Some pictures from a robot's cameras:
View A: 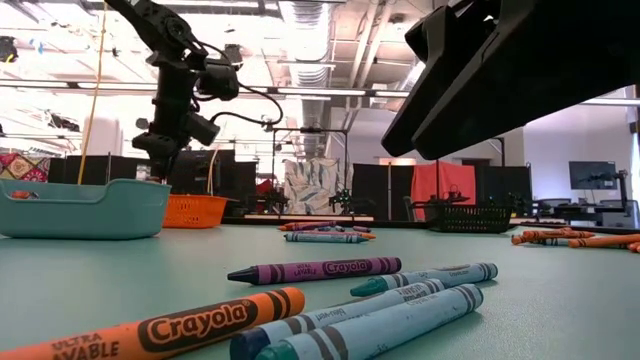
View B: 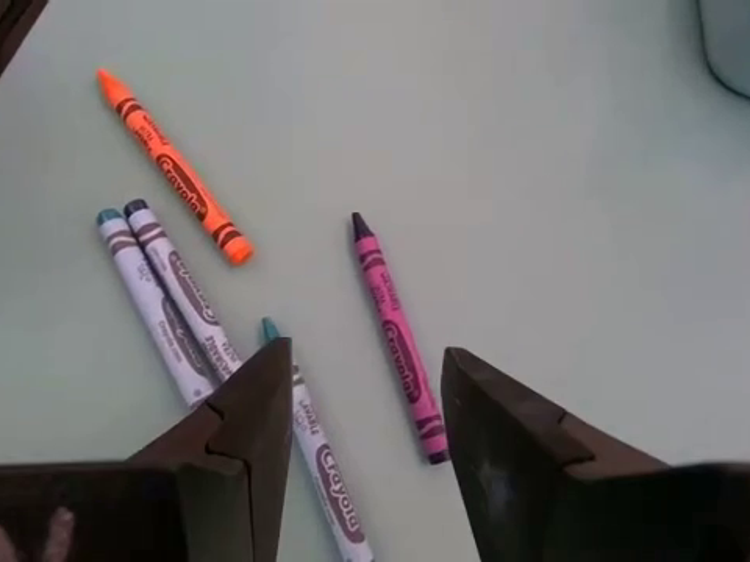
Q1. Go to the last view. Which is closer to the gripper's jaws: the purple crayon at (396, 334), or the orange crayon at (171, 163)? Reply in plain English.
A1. Go with the purple crayon.

